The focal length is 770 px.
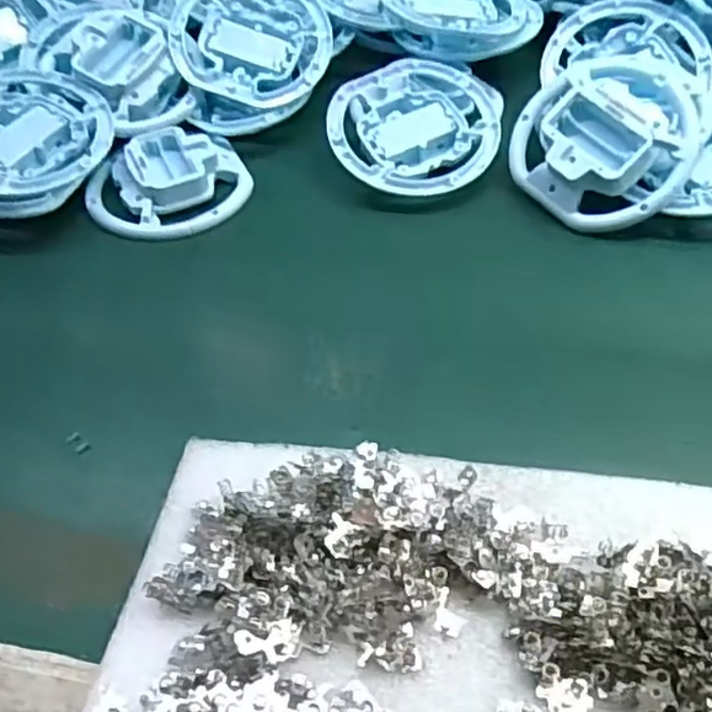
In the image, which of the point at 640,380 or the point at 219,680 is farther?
the point at 640,380

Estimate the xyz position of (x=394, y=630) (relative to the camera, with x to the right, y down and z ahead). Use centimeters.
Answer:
(1.4, 10.2, 28.7)

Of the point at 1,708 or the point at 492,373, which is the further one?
the point at 492,373

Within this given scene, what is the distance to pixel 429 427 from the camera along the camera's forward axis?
37.0 cm

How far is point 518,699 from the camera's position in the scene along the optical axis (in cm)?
27.3

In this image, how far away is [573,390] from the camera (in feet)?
1.289

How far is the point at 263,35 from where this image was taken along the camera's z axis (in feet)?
1.772

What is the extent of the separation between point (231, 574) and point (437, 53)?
0.402 metres

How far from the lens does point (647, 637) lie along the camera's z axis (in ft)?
0.901

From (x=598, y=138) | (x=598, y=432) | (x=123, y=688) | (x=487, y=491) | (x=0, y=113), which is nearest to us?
(x=123, y=688)

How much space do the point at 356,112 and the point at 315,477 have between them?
0.273 meters

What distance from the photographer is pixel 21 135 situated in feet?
1.597

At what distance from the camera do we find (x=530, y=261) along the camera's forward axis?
44.1cm

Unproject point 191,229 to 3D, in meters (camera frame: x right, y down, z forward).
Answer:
(-0.100, -0.077, 0.473)

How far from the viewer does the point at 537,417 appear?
383 mm

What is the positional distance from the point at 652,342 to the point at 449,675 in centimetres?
21.4

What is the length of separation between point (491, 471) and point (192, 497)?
0.130 meters

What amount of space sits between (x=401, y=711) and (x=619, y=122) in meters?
0.341

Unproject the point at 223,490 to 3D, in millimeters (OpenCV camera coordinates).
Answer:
(-56, 56, 326)

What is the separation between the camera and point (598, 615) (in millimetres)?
282

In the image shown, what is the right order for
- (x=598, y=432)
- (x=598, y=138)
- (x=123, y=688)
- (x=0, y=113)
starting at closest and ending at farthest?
(x=123, y=688)
(x=598, y=432)
(x=598, y=138)
(x=0, y=113)

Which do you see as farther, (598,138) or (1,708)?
(598,138)

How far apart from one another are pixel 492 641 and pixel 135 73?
1.356 feet
